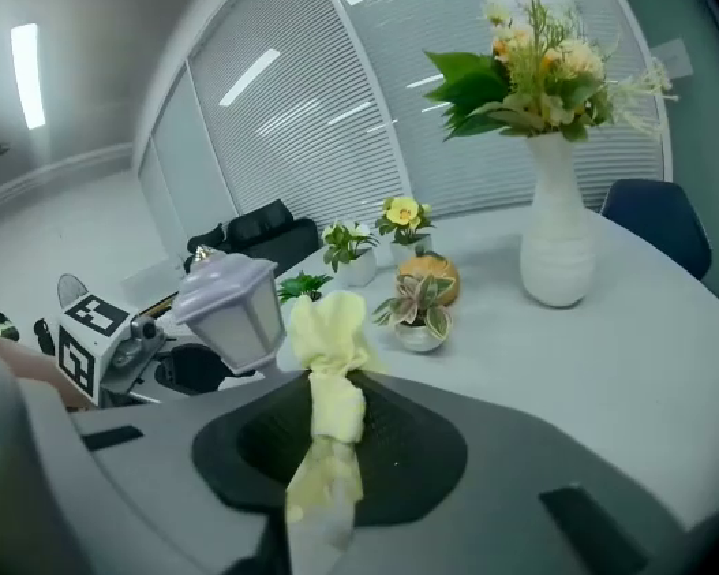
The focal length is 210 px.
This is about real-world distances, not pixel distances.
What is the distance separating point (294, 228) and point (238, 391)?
99.0 centimetres

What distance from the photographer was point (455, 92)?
0.509 ft

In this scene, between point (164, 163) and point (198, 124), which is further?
point (164, 163)

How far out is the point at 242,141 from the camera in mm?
910

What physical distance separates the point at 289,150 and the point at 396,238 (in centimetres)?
83.7

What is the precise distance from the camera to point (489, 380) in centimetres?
18.7

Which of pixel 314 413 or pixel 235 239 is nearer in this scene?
pixel 314 413

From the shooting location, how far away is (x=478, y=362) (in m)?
0.21

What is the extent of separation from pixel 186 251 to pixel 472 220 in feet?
8.89

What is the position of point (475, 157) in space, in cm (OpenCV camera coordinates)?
(43.0, -44.9, 61.8)

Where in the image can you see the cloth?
(332, 373)

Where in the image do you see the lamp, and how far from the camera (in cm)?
(231,310), 10.4 cm

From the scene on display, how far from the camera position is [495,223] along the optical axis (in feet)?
1.81

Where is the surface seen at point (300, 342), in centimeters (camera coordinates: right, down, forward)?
(-3.1, 2.9, 10.5)

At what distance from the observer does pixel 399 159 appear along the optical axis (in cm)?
70.9

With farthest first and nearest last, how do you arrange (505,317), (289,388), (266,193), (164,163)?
(164,163)
(266,193)
(505,317)
(289,388)

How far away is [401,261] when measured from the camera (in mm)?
434

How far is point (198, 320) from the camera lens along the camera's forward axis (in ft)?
0.31

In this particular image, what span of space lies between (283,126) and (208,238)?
101.3 centimetres
